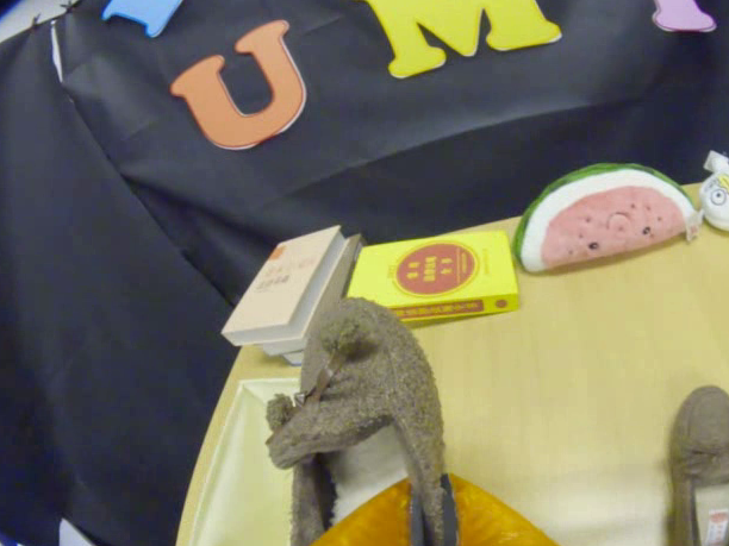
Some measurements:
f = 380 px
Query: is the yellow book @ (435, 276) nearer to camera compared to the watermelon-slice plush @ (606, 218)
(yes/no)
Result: no
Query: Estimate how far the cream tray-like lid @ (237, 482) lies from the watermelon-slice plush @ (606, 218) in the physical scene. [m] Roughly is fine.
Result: around 0.63 meters
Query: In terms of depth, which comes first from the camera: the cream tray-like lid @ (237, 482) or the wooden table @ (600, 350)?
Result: the cream tray-like lid
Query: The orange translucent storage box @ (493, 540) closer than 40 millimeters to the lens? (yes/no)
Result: no
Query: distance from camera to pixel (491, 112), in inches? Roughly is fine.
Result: around 28 inches
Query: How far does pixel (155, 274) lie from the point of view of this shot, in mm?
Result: around 995 millimeters
